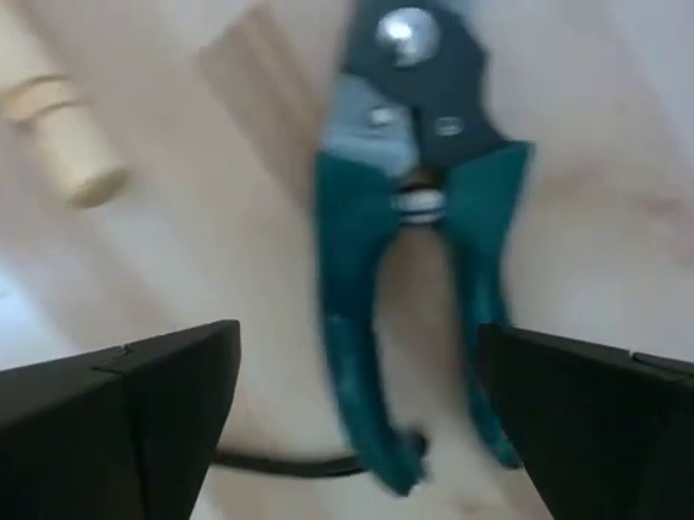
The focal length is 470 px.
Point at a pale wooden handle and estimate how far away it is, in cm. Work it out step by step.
Pixel: (7, 62)
Opposite edges: (2, 110), (59, 68)
Size in pixels = sqrt((59 - 2)^2 + (110 - 68)^2) = 71 px
Actual size ≈ 1.6 cm
Distance = focal length * actual size / size in pixels = 470 * 1.6 / 71 = 10.6 cm
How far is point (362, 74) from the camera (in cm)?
10.2
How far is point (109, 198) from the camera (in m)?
0.114
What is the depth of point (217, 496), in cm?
16.6
